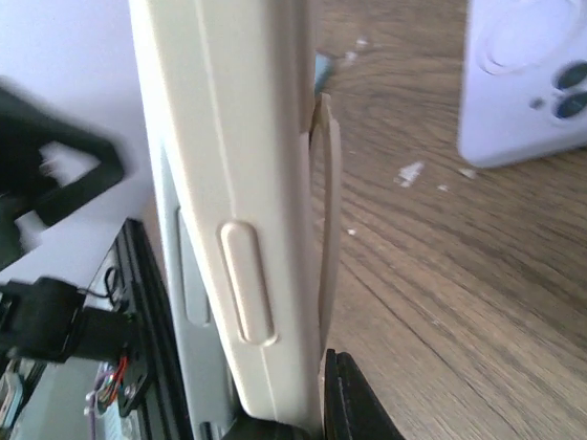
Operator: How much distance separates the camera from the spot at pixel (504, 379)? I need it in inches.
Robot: Its depth is about 7.1 inches.
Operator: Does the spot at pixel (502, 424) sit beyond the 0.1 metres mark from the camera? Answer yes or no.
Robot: yes
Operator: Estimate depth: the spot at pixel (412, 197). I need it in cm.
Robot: Roughly 26.2 centimetres from the viewpoint.
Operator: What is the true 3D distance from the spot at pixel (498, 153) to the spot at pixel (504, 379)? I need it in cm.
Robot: 11.4 centimetres
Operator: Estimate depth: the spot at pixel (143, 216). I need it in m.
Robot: Estimated at 0.697 metres.
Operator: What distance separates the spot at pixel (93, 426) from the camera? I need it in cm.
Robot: I'd estimate 51.1 centimetres.
